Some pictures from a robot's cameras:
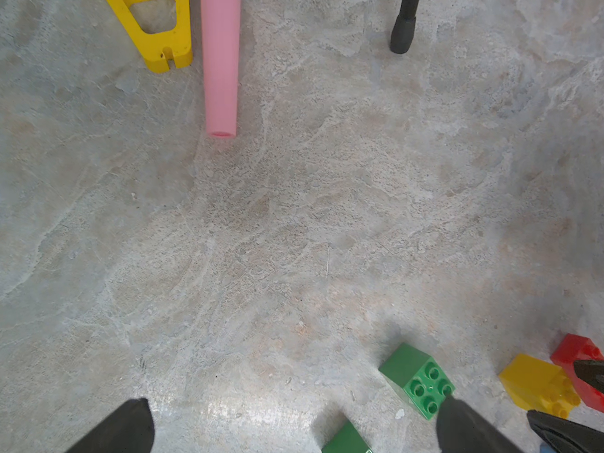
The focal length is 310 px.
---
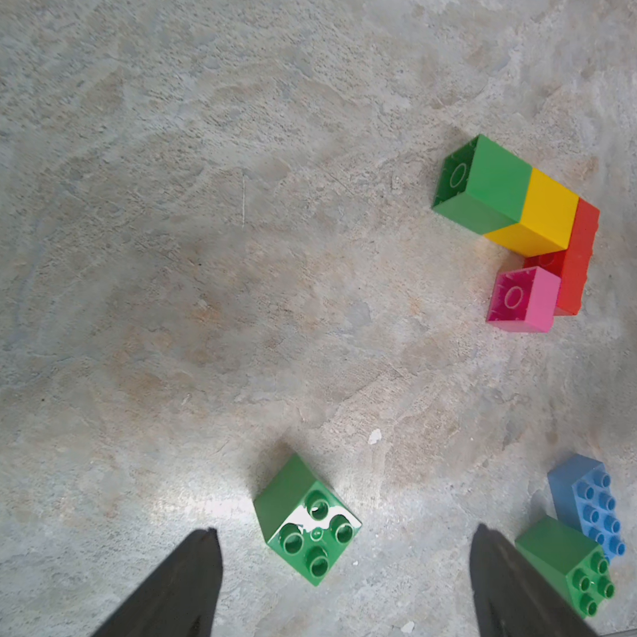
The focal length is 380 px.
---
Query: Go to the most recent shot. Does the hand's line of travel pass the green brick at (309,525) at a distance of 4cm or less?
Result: No.
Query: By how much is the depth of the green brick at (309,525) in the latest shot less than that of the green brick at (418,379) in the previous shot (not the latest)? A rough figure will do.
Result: 7cm.
